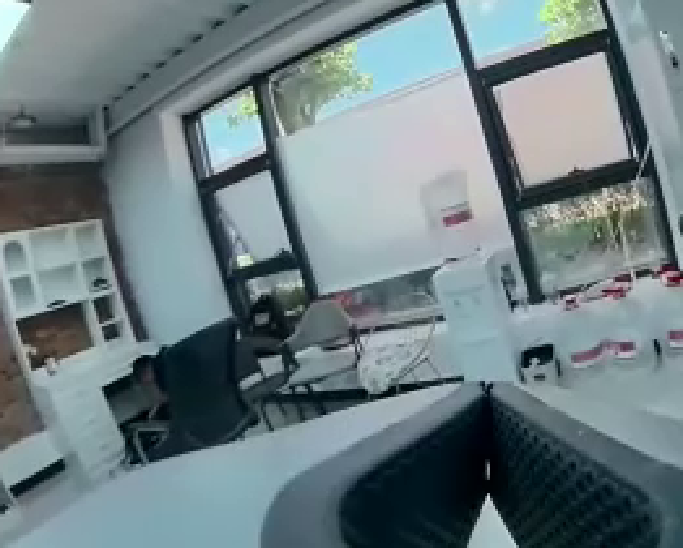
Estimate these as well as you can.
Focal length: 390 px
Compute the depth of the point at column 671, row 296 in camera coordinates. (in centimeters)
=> Roughly 167.5 cm.
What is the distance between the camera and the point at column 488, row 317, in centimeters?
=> That's 216.9 cm.
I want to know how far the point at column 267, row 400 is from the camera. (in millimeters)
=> Depth: 3776 mm.
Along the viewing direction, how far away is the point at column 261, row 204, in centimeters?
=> The camera is 384.2 cm from the point at column 261, row 204.
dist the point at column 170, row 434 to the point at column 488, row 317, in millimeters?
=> About 1780 mm, straight-line.
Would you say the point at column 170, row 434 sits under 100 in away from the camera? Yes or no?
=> Yes
